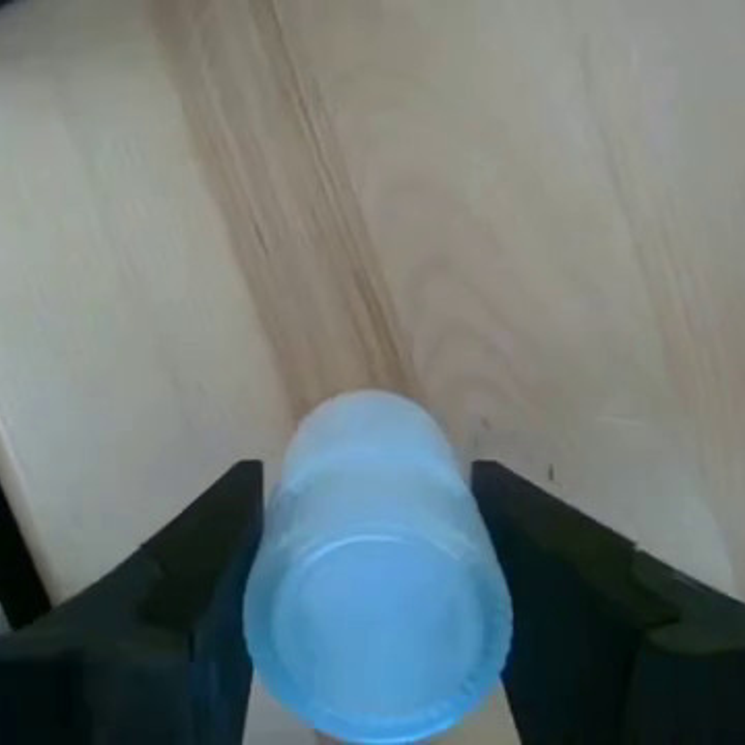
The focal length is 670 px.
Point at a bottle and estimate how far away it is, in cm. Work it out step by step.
Position in the image: (377, 588)
Endpoints: (253, 567), (499, 567)
Span in pixels = 499 - 253 = 246 px
True span ≈ 2.8 cm
Distance = focal length · true span / span in pixels = 670 · 2.8 / 246 = 7.6 cm
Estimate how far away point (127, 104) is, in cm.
13.3
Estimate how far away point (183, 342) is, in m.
0.14
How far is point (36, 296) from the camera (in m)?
0.14
